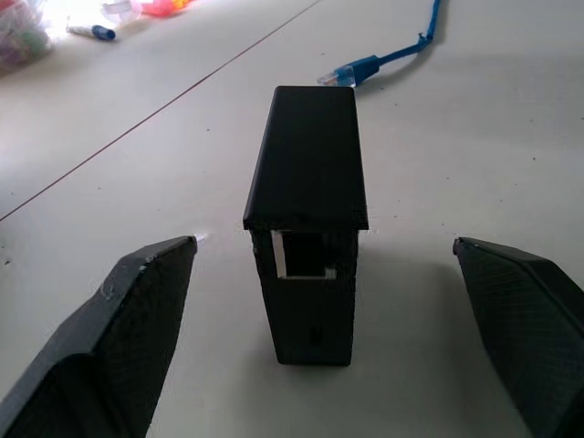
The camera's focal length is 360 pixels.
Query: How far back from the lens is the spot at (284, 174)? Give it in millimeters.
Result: Approx. 81 mm.
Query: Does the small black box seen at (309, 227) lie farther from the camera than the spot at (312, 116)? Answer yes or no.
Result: No.
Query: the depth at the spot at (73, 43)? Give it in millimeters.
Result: Approx. 371 mm.
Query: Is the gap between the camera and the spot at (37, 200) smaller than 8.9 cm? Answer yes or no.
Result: No.
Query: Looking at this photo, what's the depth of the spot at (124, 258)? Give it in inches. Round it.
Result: Approx. 3 in.
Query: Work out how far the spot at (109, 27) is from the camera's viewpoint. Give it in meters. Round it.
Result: Approx. 0.38 m.
